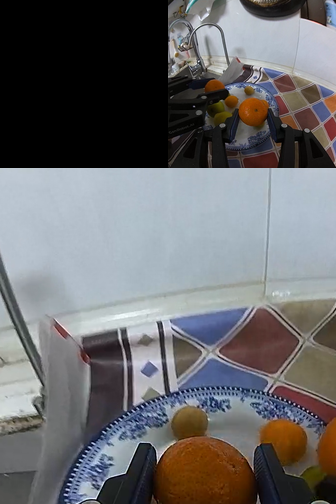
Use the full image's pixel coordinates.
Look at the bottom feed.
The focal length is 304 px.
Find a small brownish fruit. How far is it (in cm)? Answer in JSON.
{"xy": [189, 423], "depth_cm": 22.6}
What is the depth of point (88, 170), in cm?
20.3
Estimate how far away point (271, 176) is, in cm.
24.0
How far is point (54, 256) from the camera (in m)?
0.246
